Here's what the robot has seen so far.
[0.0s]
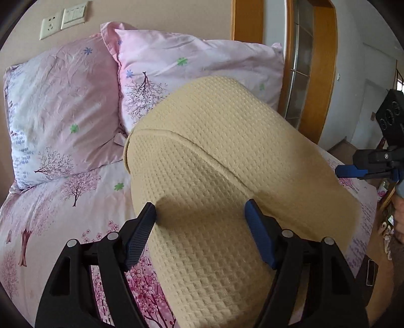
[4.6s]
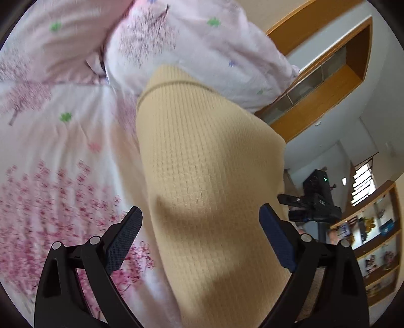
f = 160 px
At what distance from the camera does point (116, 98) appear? Roughly 26.6 cm from the viewpoint.
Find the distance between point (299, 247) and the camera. It's about 6.2 cm away.
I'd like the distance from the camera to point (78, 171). Point (78, 171) sits about 14.7 cm away.
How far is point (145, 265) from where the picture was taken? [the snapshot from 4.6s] 14.0 cm from the camera.
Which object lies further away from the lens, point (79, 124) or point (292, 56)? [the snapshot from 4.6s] Point (292, 56) is more distant.
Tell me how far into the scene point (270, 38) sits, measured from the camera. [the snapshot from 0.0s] I'd estimate 48.2 cm.
